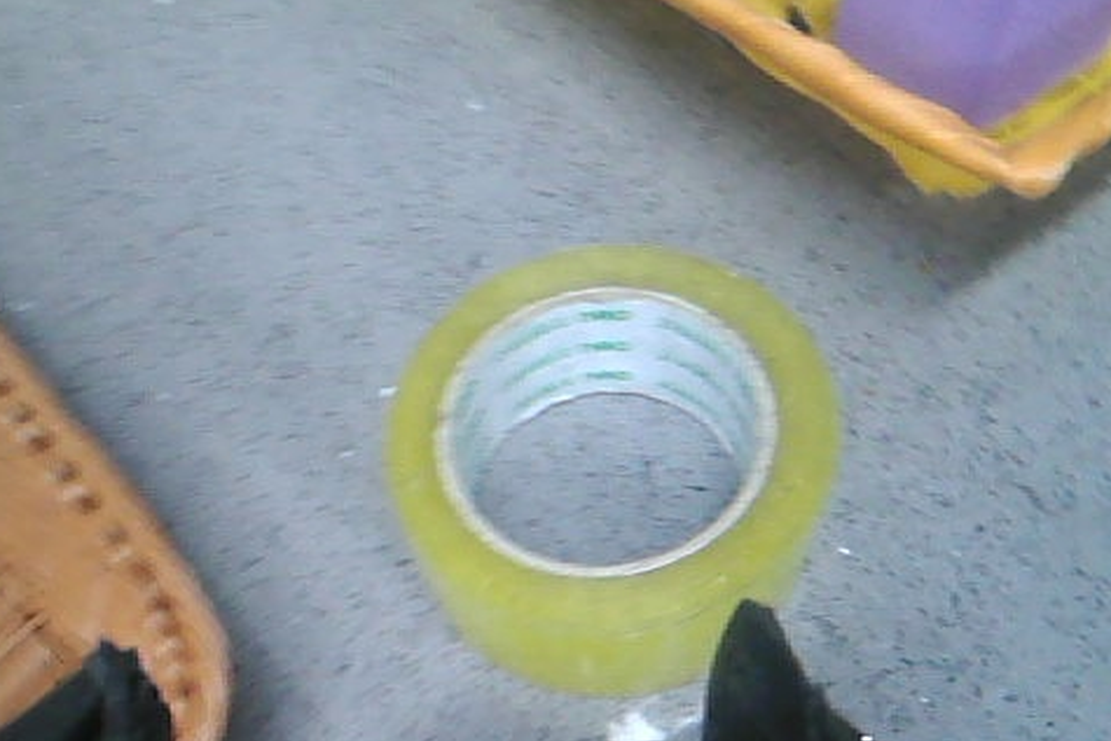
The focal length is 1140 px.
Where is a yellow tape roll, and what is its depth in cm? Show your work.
Position in the image: (667, 326)
Edges: (522, 673), (686, 255)
Size in the image = √((686 − 522)² + (673 − 255)²) = 449 px
Real size ≈ 11.6 cm
Distance = focal length × real size / size in the image = 1140 × 11.6 / 449 = 29.5 cm
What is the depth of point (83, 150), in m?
0.422
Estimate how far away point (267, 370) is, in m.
0.363
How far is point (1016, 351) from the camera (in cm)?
32.5
